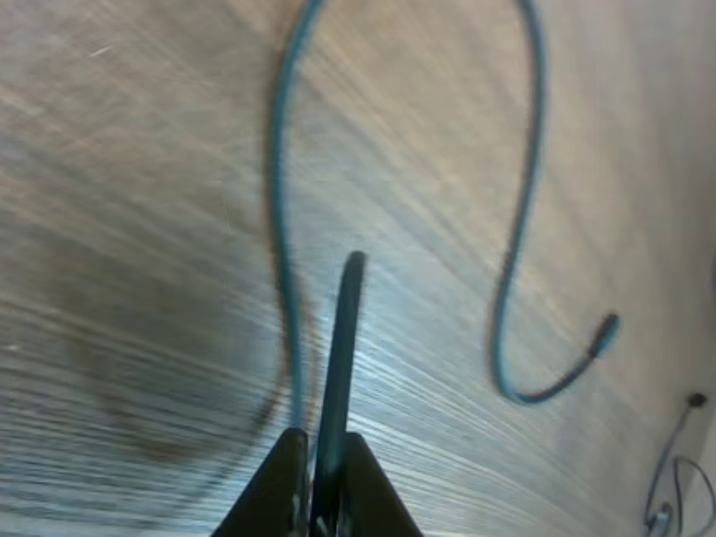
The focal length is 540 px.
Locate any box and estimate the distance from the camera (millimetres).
I can't find the box in this picture.

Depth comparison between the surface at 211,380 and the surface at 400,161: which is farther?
My answer is the surface at 400,161.

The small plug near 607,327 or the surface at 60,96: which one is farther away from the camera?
It would be the small plug near 607,327.

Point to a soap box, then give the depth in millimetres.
I can't spot any soap box.

